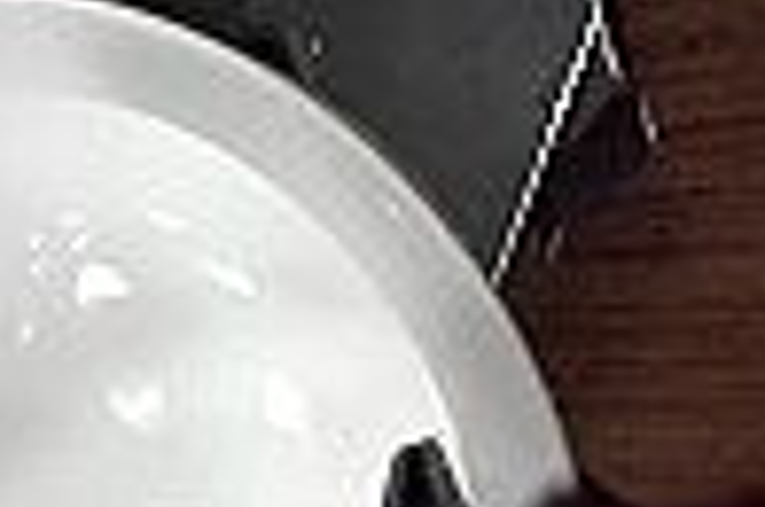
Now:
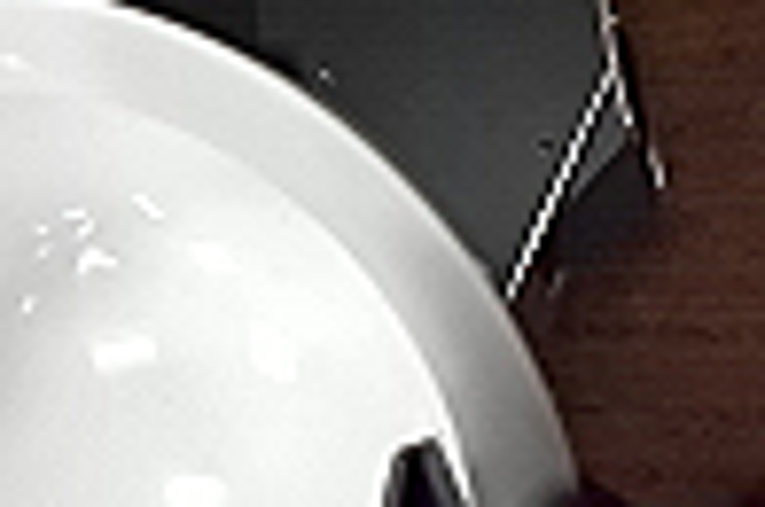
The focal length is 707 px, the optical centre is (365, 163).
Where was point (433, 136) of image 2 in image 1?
[424, 99]
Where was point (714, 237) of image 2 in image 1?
[707, 189]
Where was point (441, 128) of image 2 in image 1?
[431, 90]
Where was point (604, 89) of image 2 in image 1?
[589, 43]
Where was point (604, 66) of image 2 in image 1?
[589, 18]
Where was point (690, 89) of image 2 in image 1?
[675, 43]
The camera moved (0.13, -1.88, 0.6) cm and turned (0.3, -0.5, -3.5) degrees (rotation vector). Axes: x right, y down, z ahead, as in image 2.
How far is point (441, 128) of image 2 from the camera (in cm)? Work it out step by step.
Match in image 1: (431, 90)
Lens distortion: small
Without the rotation = (431, 90) rotated by (-0.3, 0.5, 3.5) degrees = (441, 98)
Parallax in y = 98 - 128 = -30 px
Pixels from centre = 98 - 163 = -65 px
Depth = (focal length * move down - pixels from centre * move ahead) / parallax = (707 * (-1.88) - (-65) * 0.6) / (-30) = (-1329.16 - (-39)) / (-30) = -1290.16 / (-30) = 43.0 cm
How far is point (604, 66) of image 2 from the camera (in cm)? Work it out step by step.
Match in image 1: (589, 18)
Lens distortion: small
Without the rotation = (589, 18) rotated by (-0.3, 0.5, 3.5) degrees = (604, 36)
Parallax in y = 36 - 66 = -30 px
Pixels from centre = 36 - 163 = -127 px
Depth = (focal length * move down - pixels from centre * move ahead) / parallax = (707 * (-1.88) - (-127) * 0.6) / (-30) = (-1329.16 - (-76.2)) / (-30) = -1252.96 / (-30) = 41.8 cm
